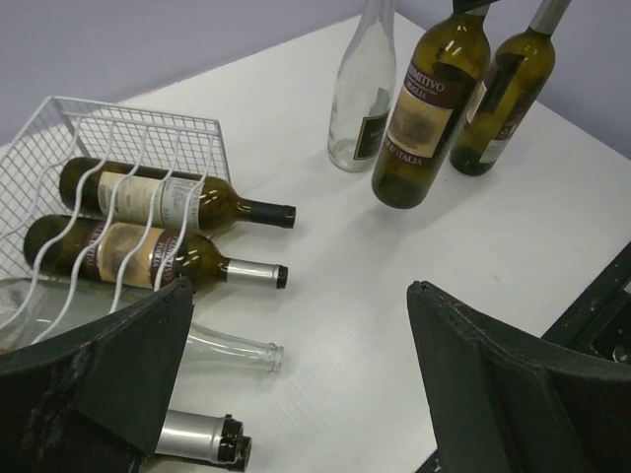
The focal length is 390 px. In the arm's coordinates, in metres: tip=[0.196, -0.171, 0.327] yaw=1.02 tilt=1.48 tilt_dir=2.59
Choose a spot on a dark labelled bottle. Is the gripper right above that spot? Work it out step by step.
Dark labelled bottle: at (198, 261)
Spot straight below the gripper: (291, 426)
Error right in the image ≈ -0.112 m
Error up in the image ≈ 0.158 m
Image right, in the arm's axes = (cos(yaw), sin(yaw)) = (cos(1.02), sin(1.02)) = (0.523, 0.852)
Image up, in the arm's axes = (-sin(yaw), cos(yaw)) = (-0.852, 0.523)
Move = error right · image right + error up · image up = -0.112 · (0.523, 0.852) + 0.158 · (-0.852, 0.523) = (-0.193, -0.013) m
Target = tip + move = (0.196, -0.171) + (-0.193, -0.013) = (0.003, -0.184) m
Length of the move = √((-0.193)² + (-0.013)²) = 0.193 m
Lined up (within 0.02 m)? 0.193 ≥ 0.02, so no
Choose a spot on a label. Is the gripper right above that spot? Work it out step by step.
Label: at (428, 99)
Spot straight below the gripper: (291, 426)
Error right in the image ≈ 0.121 m
Error up in the image ≈ 0.262 m
Image right, in the arm's axes = (cos(yaw), sin(yaw)) = (cos(1.02), sin(1.02)) = (0.523, 0.852)
Image up, in the arm's axes = (-sin(yaw), cos(yaw)) = (-0.852, 0.523)
Move = error right · image right + error up · image up = 0.121 · (0.523, 0.852) + 0.262 · (-0.852, 0.523) = (-0.160, 0.240) m
Target = tip + move = (0.196, -0.171) + (-0.160, 0.240) = (0.036, 0.069) m
Length of the move = √((-0.160)² + 0.240²) = 0.288 m
Lined up (within 0.02 m)? 0.288 ≥ 0.02, so no
